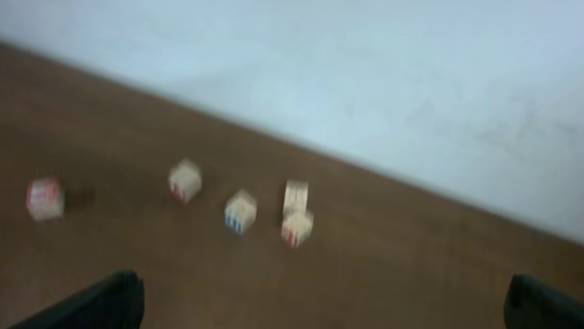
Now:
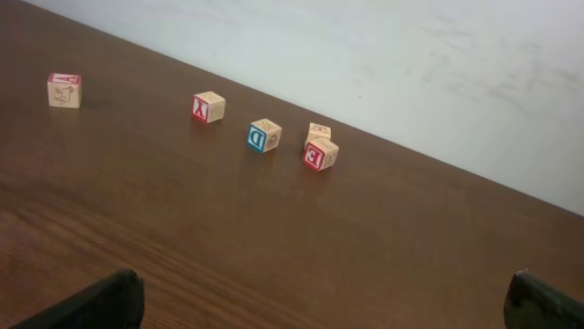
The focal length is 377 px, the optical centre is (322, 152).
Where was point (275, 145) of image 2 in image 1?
[251, 223]
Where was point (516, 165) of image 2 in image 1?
[506, 197]
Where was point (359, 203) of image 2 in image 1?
[332, 285]
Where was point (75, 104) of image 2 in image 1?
[59, 212]
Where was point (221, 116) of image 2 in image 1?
[198, 189]
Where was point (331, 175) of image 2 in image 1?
[308, 247]
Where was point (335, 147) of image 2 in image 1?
[309, 224]
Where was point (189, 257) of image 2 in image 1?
out of view
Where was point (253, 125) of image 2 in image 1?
[228, 212]
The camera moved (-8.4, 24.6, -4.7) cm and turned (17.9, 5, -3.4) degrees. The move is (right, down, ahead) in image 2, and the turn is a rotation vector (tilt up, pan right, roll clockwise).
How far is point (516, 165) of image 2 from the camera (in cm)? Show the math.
In image 1: (506, 197)
Lens distortion: small
Without the rotation = (506, 197) rotated by (-17.9, -5, 3.4) degrees = (475, 332)
Disparity in y = 332 - 165 = 167 px
Pixels from centre = 332 - 152 = 180 px
Depth = (focal length * move down - pixels from centre * move ahead) / disparity = (377 * 24.6 - 180 * (-4.7)) / 167 = (9274.2 - (-846)) / 167 = 10120.2 / 167 = 60.6 cm
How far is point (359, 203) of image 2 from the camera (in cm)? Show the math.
In image 1: (332, 285)
Lens distortion: small
Without the rotation = (332, 285) rotated by (-17.9, -5, 3.4) degrees = (284, 440)
Disparity in y = 440 - 203 = 237 px
Pixels from centre = 440 - 152 = 288 px
Depth = (focal length * move down - pixels from centre * move ahead) / disparity = (377 * 24.6 - 288 * (-4.7)) / 237 = (9274.2 - (-1353.6)) / 237 = 10627.8 / 237 = 44.8 cm
